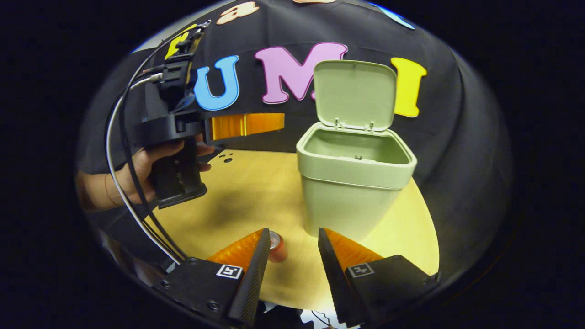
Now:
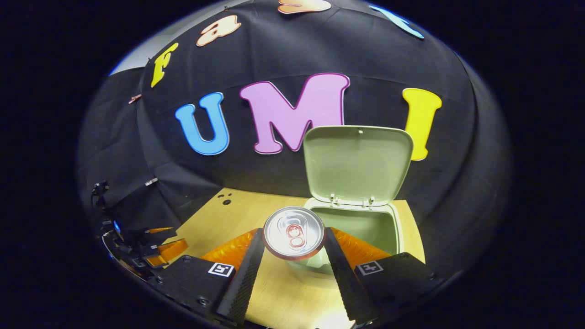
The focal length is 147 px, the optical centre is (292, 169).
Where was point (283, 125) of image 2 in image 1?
[291, 78]
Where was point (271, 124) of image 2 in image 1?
[280, 78]
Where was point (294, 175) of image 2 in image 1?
[297, 127]
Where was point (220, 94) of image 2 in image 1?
[236, 56]
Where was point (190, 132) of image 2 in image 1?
[201, 90]
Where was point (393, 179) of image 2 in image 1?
[387, 107]
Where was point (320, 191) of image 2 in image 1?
[325, 117]
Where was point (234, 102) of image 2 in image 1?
[247, 62]
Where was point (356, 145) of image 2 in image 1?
[353, 75]
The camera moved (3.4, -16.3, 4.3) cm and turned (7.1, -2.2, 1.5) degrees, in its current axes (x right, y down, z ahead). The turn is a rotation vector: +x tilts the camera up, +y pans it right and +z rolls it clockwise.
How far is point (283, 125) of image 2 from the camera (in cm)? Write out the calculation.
In image 1: (291, 78)
Lens distortion: too large to triangulate
Depth ≈ 46.1 cm
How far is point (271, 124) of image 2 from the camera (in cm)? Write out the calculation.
In image 1: (280, 78)
Lens distortion: too large to triangulate
Depth ≈ 47.0 cm
